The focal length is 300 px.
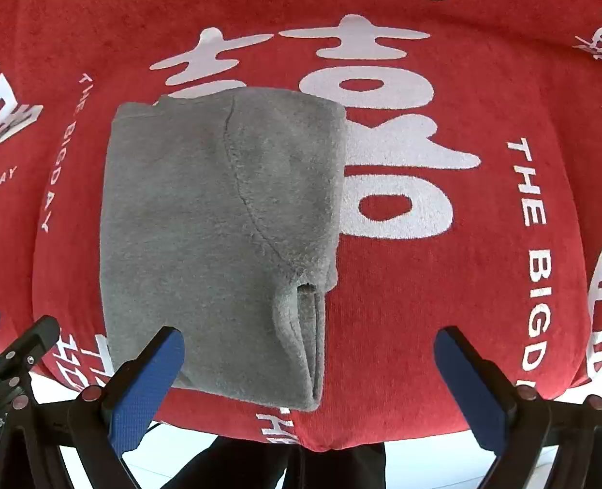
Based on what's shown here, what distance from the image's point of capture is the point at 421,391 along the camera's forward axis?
0.755 ft

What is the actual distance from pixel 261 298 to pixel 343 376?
10.7 centimetres

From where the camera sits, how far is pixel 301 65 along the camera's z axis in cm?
28.3

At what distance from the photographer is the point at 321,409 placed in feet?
0.79

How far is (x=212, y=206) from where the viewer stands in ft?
0.70

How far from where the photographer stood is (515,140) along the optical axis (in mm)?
244

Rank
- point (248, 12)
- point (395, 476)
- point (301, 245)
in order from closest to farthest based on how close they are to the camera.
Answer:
1. point (301, 245)
2. point (248, 12)
3. point (395, 476)

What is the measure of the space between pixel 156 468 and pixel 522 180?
4.925 ft

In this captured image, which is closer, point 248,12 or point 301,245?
point 301,245

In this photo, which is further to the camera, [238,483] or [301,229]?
[238,483]

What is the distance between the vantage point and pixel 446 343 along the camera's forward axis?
0.10 meters

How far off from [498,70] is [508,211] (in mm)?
192

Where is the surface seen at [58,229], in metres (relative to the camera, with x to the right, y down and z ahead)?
(-0.334, -0.020, 0.308)

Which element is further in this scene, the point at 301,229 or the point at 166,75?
the point at 166,75

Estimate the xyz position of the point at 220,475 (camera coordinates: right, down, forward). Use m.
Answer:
(-0.118, 0.332, 0.320)

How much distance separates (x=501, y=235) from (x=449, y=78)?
180 mm

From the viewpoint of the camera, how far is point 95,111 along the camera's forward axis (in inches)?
13.34

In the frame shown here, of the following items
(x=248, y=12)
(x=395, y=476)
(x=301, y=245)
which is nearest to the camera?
(x=301, y=245)

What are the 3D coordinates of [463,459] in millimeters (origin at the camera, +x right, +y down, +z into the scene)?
(625, 838, 799)

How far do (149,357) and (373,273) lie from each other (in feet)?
0.63

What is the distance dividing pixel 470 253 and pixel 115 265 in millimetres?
311

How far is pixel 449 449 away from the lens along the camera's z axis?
0.81 m

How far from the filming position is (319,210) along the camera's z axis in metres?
0.21
